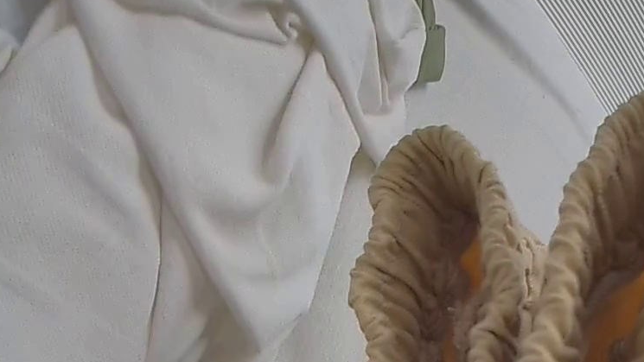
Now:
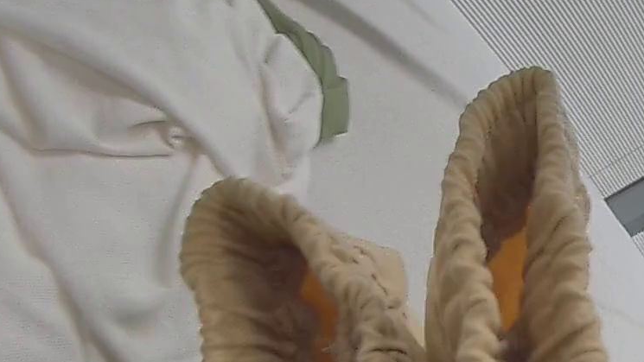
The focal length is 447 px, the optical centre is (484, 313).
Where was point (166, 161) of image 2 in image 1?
[278, 49]
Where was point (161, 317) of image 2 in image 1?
[258, 223]
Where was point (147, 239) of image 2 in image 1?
[252, 129]
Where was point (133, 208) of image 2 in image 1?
[240, 91]
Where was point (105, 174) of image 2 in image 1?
[211, 47]
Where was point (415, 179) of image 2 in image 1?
[500, 142]
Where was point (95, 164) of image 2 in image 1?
[201, 34]
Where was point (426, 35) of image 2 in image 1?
[505, 7]
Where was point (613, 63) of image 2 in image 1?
out of view
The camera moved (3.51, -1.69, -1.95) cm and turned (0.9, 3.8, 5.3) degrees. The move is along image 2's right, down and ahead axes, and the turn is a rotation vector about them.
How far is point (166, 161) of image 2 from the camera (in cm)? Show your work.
Same point in image 1: (278, 49)
Lens distortion: too large to triangulate
Estimated depth ~ 13.0 cm
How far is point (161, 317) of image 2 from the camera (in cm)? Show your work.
Same point in image 1: (258, 223)
Lens distortion: too large to triangulate
Estimated depth ~ 12.2 cm
